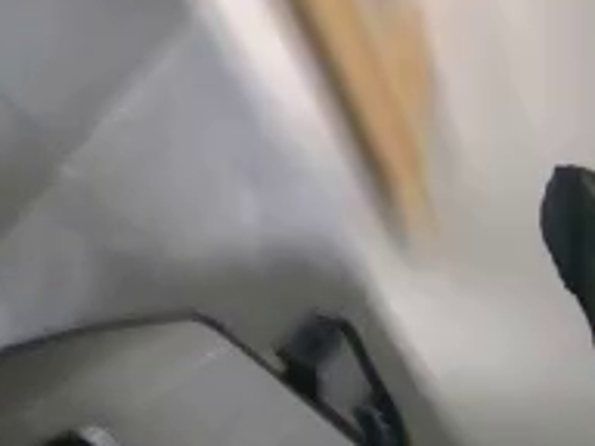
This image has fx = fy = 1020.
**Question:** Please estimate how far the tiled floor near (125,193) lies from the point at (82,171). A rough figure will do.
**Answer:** Best guess: 5 centimetres.

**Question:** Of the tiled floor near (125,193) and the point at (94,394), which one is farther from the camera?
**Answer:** The tiled floor near (125,193) is the more distant one.

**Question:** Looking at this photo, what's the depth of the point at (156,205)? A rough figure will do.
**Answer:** 94 centimetres from the camera.

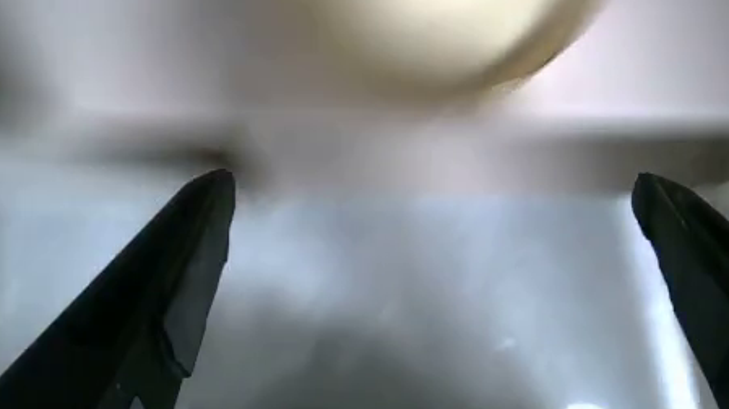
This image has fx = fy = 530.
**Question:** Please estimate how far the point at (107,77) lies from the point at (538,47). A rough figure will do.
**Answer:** Best guess: 21 centimetres.

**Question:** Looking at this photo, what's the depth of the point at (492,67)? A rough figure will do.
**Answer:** 24 centimetres from the camera.

